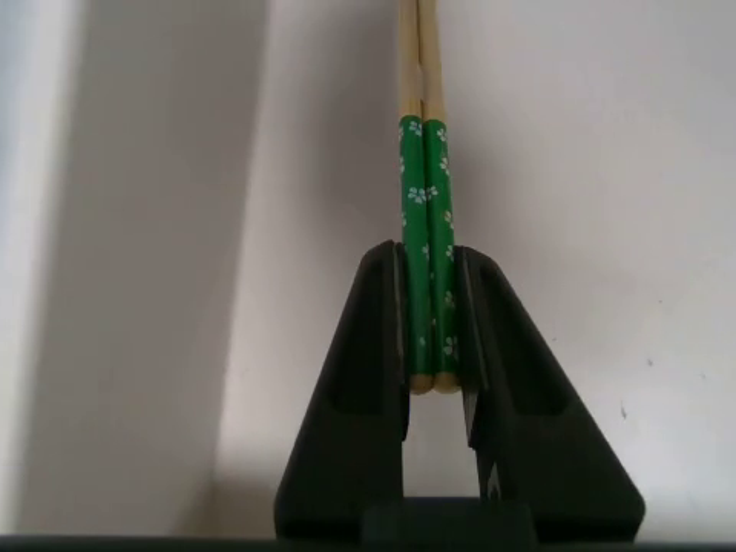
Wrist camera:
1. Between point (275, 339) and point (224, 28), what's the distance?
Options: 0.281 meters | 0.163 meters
0.163 meters
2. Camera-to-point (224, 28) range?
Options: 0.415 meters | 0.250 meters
0.250 meters
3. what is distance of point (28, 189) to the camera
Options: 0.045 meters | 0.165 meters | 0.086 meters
0.165 meters
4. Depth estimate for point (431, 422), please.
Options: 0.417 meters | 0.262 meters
0.262 meters
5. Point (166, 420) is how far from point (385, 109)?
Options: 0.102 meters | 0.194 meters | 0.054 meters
0.194 meters
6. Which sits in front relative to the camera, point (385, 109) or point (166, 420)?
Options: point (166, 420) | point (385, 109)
point (166, 420)
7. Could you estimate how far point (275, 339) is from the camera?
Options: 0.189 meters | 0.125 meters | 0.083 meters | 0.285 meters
0.285 meters
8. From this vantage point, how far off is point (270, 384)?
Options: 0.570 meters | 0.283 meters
0.283 meters
